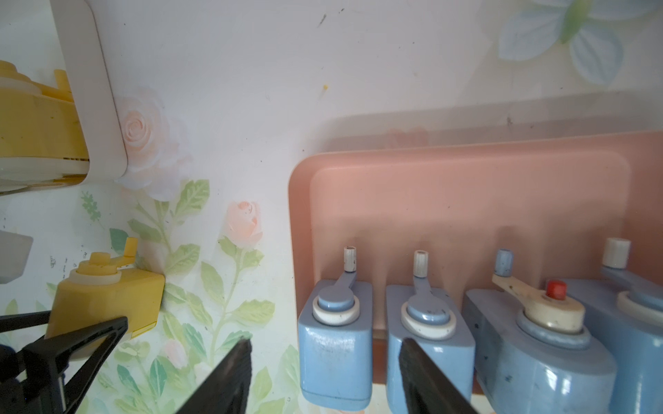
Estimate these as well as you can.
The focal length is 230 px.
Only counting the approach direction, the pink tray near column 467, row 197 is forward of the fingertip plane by 123 mm.
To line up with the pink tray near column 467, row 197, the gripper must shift right.
